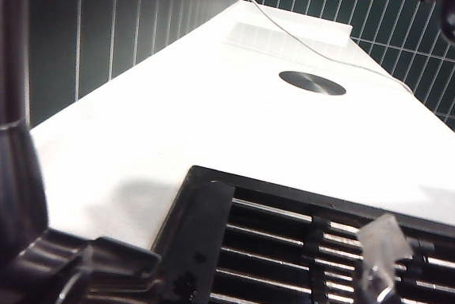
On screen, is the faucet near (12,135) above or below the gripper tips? Above.
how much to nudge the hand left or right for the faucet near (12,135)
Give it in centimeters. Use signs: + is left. 8.0
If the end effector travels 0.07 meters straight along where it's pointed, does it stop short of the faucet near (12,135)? No.
